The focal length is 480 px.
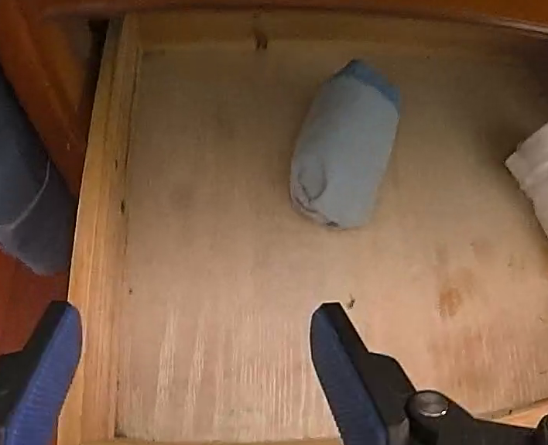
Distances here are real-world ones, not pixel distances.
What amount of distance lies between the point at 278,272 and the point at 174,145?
0.11 metres

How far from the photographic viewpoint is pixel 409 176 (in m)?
0.32

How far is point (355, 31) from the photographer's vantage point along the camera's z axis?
0.35 metres

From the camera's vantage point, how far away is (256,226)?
29.5cm

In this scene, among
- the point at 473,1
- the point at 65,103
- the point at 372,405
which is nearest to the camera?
the point at 372,405

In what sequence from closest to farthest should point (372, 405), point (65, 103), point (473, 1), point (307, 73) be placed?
point (372, 405) → point (473, 1) → point (65, 103) → point (307, 73)

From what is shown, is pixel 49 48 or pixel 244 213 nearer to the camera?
pixel 49 48

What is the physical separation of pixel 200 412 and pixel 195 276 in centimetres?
8.0

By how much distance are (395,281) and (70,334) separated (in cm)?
22.7

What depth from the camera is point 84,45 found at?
247 millimetres

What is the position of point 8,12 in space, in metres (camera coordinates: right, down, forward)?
(-0.113, -0.091, 0.169)

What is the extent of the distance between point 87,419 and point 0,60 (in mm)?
179

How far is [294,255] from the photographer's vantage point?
0.29 m

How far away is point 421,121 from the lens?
34.0cm

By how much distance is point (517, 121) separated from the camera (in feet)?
1.16

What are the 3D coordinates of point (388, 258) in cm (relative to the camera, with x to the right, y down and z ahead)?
(7.4, 2.3, 29.7)

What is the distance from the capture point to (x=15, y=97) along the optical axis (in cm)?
22.8

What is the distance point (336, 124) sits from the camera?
27.9 centimetres

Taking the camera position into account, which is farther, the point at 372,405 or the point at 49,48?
the point at 49,48

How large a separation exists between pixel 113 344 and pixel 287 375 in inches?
3.88

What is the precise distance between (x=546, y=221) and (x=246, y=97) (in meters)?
0.23

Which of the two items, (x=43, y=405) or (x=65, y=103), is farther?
(x=65, y=103)

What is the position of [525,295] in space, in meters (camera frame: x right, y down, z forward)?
(0.176, 0.053, 0.296)
